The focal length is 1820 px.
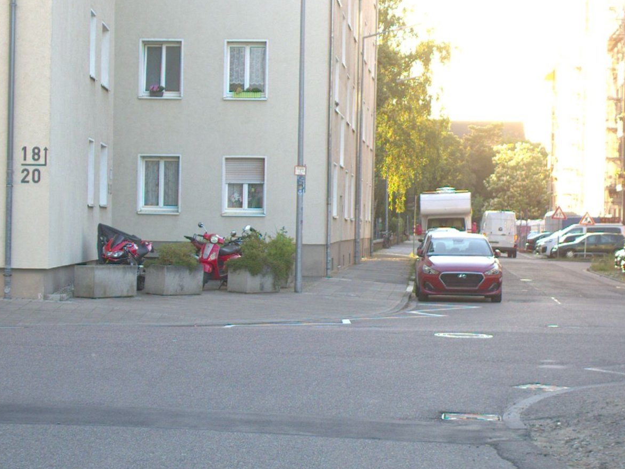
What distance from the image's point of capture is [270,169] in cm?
4906

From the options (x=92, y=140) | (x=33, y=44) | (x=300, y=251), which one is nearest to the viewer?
(x=33, y=44)

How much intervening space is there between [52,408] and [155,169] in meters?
34.4

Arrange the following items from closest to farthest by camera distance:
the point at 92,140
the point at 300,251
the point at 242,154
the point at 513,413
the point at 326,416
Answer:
the point at 326,416 → the point at 513,413 → the point at 92,140 → the point at 300,251 → the point at 242,154

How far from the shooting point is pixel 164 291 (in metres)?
35.4

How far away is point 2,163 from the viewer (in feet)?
106

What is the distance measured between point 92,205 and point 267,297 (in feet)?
13.2

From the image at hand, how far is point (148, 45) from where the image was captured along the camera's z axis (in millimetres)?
49050

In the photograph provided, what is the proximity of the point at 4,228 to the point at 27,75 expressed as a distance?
272 centimetres

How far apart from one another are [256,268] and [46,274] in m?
5.97

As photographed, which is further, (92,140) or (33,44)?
(92,140)

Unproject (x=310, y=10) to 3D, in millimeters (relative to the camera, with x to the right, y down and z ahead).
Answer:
(-51, -5929, 48641)

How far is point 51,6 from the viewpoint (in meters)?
32.2

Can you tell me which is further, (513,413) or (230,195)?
(230,195)

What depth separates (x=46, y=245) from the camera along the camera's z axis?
1271 inches

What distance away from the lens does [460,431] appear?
14.6 metres

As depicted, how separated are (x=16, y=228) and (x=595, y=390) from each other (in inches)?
638

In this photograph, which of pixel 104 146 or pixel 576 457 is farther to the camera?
pixel 104 146

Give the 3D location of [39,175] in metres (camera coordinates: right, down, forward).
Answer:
(-4.86, -1.04, 32.29)

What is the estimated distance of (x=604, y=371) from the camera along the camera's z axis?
66.3 feet

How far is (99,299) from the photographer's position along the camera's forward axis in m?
33.3

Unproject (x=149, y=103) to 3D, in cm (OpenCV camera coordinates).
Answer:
(-440, -352, 4900)

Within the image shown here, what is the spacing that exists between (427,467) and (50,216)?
20.6 metres
